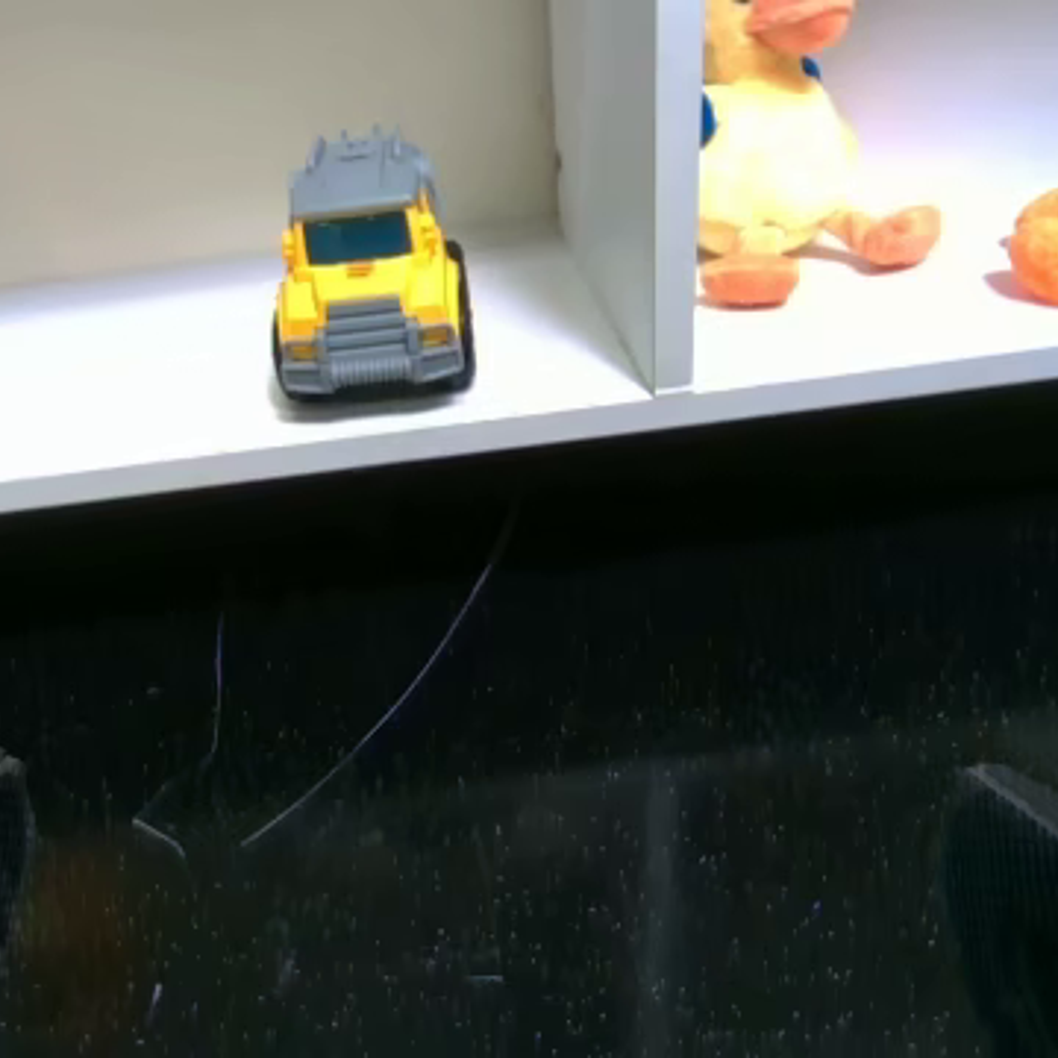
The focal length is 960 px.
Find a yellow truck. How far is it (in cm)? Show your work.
Pixel: (371, 327)
Edge pixels: (358, 140), (377, 392)
Size in pixels = sqrt((377 - 358)^2 + (392 - 140)^2) = 253 px
Physical size ≈ 8.2 cm
Depth = focal length * physical size / size in pixels = 960 * 8.2 / 253 = 31.1 cm
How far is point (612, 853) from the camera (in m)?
0.273
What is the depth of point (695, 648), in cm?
34.3
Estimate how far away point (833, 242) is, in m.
0.373
